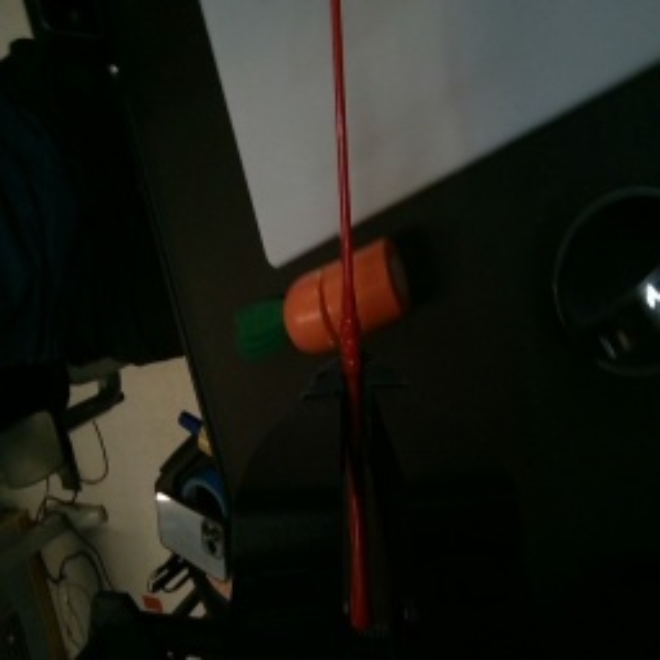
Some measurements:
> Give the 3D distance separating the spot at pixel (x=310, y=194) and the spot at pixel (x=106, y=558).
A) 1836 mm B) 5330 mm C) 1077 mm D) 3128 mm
A
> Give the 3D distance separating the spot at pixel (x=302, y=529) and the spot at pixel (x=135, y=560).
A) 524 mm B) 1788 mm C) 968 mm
B
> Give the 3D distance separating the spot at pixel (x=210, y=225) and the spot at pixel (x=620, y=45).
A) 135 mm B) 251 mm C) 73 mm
B
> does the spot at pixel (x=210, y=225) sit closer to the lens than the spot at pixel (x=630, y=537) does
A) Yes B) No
B
